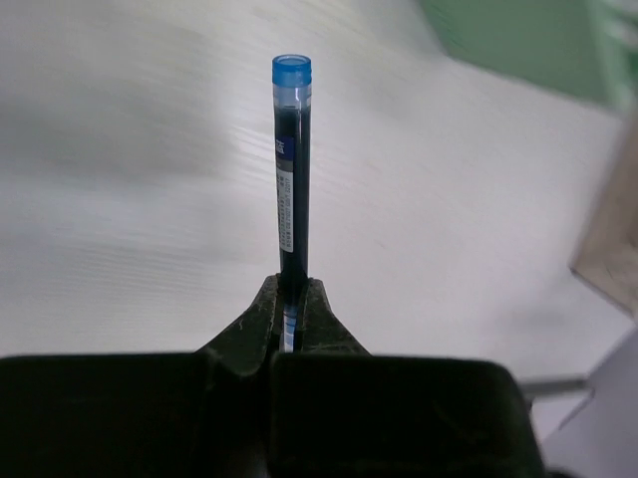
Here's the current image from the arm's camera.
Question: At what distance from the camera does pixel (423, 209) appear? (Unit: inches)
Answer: Roughly 9.9 inches from the viewpoint.

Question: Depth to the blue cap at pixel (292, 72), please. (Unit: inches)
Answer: 3.6 inches from the camera.

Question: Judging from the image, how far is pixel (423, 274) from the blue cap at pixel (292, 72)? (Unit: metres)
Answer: The distance is about 0.227 metres.

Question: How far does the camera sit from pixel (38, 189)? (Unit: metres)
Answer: Somewhere near 0.156 metres.

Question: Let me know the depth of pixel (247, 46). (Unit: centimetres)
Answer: 15.6 centimetres.

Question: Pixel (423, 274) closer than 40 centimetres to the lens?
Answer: yes

